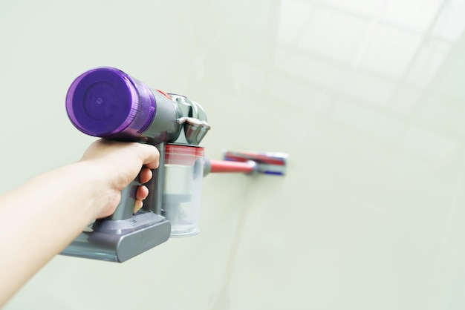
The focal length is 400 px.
Prompt: need width of the purple cylindrical canister at pixel (119, 107)
A: 7.7 centimeters
B: 1.0 centimeters
C: 1.9 centimeters
D: 3.9 centimeters
Response: A

Prompt: What depth does the camera see the transparent dust bin at pixel (183, 188) at?
A: 60.4 centimeters
B: 6.5 centimeters
C: 28.7 centimeters
D: 13.7 centimeters
Response: A

Prompt: how big is the transparent dust bin at pixel (183, 188) lengthwise
A: 13.7 centimeters
B: 9.3 centimeters
C: 20.1 centimeters
D: 6.3 centimeters
Response: A

